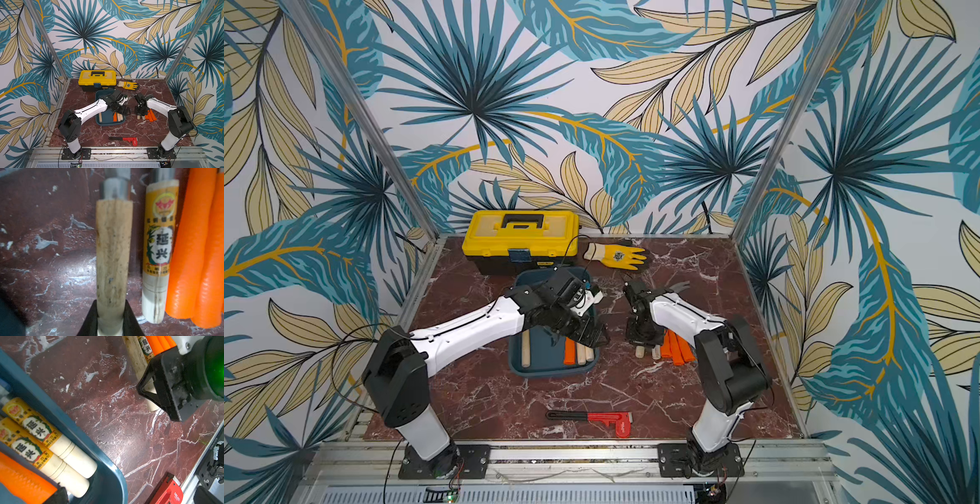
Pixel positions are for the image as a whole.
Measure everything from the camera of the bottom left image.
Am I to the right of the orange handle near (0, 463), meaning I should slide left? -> Yes.
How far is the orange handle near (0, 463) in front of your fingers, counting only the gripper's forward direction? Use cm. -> 4.2 cm.
